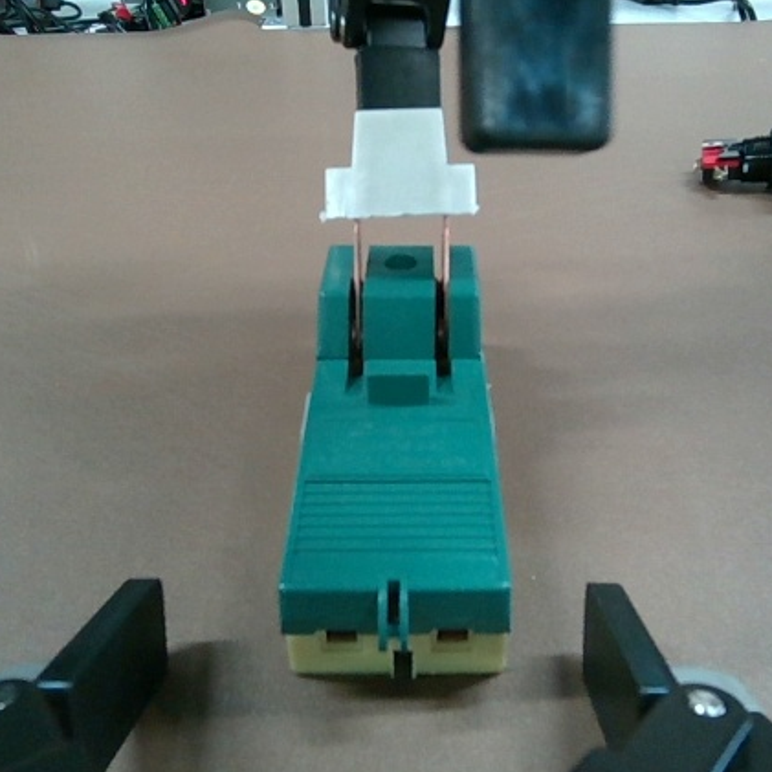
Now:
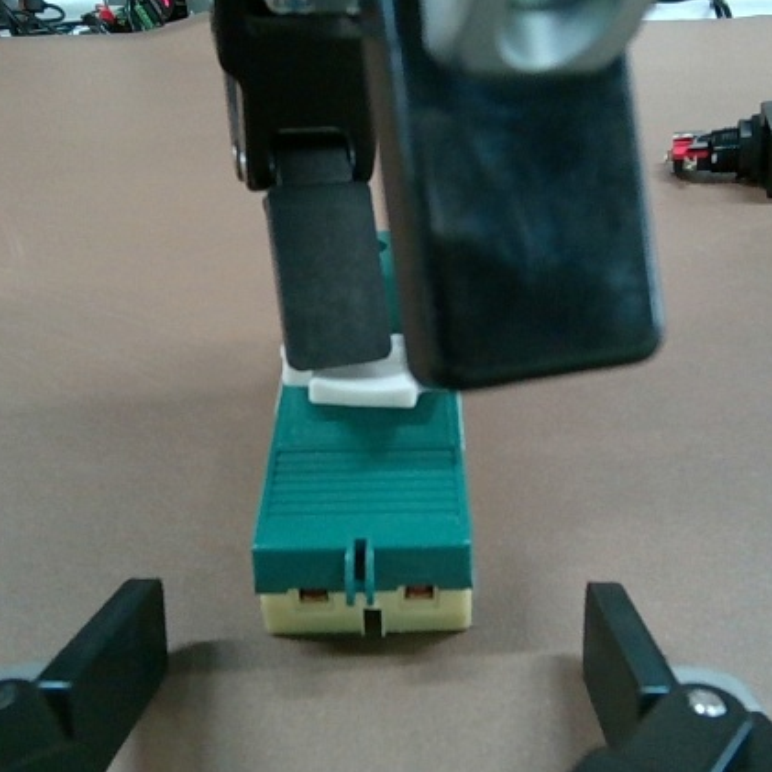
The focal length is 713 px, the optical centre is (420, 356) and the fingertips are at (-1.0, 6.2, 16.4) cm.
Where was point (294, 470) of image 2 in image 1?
[323, 502]
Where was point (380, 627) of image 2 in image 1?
[411, 670]
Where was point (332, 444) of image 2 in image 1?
[363, 474]
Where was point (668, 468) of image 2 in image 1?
[694, 486]
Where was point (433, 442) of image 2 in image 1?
[469, 474]
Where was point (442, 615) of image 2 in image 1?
[476, 658]
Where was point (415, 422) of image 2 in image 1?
[450, 451]
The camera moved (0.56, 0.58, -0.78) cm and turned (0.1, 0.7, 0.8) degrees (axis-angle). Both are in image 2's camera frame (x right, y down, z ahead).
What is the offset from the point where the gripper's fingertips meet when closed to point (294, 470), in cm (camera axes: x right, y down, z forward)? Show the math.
Match in image 1: (323, 502)
Lens distortion: small
With the camera's turn undone = (323, 502) rotated by (-0.1, -0.7, -0.8) degrees = (316, 505)
Shift in y = 505 - 470 = 35 px
Pixels from centre = 505 - 356 = 149 px
Depth = (focal length * move down - pixels from centre * move ahead) / shift = (713 * 0.58 - 149 * (-0.78)) / 35 = (413.54 - (-116.22)) / 35 = 529.76 / 35 = 15.1 cm
Right of the camera = (x - centre x) * depth / focal length = (294 - 420) * 15.1 / 713 = -2.7 cm
Down from the camera = (y - centre y) * depth / focal length = (470 - 356) * 15.1 / 713 = 2.4 cm
Offset = (right, down, depth) - fingertips = (-2.7, 2.4, 15.1) - (-1.0, 6.2, 16.4) = (-1.7, -3.8, -1.3) cm
Is that point where the fingertips would close? no
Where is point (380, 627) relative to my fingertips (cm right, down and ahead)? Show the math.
Match in image 1: (411, 670)
Lens distortion: small
With the camera's turn undone = (411, 670) rotated by (-0.1, -0.7, -0.8) degrees = (407, 672)
Shift in y = 672 - 627 = 45 px
Pixels from centre = 672 - 356 = 316 px
Depth = (focal length * move down - pixels from centre * move ahead) / shift = (713 * 0.58 - 316 * (-0.78)) / 45 = (413.54 - (-246.48)) / 45 = 660.02 / 45 = 14.7 cm
Right of the camera = (x - centre x) * depth / focal length = (380 - 420) * 14.7 / 713 = -0.8 cm
Down from the camera = (y - centre y) * depth / focal length = (627 - 356) * 14.7 / 713 = 5.6 cm
Offset = (right, down, depth) - fingertips = (-0.8, 5.6, 14.7) - (-1.0, 6.2, 16.4) = (0.2, -0.6, -1.7) cm
Is that point where the fingertips would close? yes
